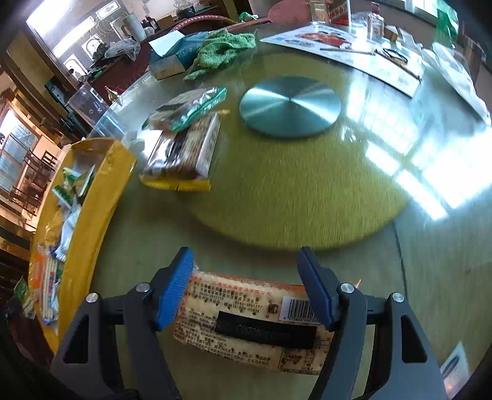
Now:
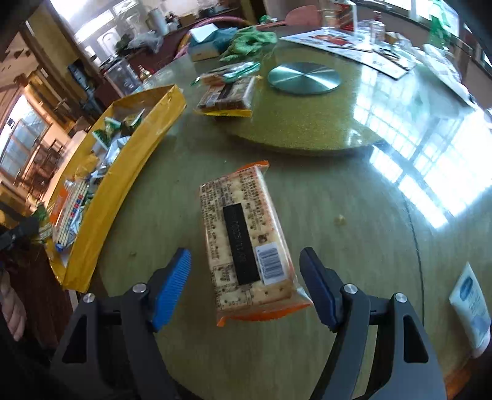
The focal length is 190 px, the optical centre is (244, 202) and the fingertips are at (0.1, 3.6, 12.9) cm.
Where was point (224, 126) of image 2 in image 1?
[180, 194]
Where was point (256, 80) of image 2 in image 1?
[219, 119]
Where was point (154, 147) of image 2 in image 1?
[108, 222]
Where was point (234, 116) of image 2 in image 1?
[188, 190]
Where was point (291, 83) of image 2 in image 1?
[270, 116]
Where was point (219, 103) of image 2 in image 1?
[166, 171]
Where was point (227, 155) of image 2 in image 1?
[187, 236]
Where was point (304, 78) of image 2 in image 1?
[290, 106]
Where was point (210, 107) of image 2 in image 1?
[157, 175]
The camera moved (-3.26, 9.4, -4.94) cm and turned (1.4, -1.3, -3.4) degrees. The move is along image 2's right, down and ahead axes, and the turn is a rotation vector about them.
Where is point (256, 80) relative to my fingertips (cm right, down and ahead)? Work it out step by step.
Match in image 1: (219, 119)
Lens distortion: too large to triangulate
Estimated depth ≈ 23.0 cm
Right of the camera ≈ 1.7 cm
Down from the camera ≈ -17.6 cm
Offset = (right, down, depth) - fingertips = (1.7, -17.6, 23.0) - (0.1, 3.6, 12.9) = (1.6, -21.2, 10.1) cm
If I closed now, would that point be between the fingertips? no
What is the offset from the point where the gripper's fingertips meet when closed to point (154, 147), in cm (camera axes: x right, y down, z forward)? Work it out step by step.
Match in image 1: (108, 222)
Lens distortion: too large to triangulate
Estimated depth ≈ 21.9 cm
Right of the camera ≈ -11.7 cm
Down from the camera ≈ -7.2 cm
Offset = (right, down, depth) - fingertips = (-11.7, -7.2, 21.9) - (0.1, 3.6, 12.9) = (-11.8, -10.8, 9.0) cm
If I closed now, would that point be between the fingertips? no
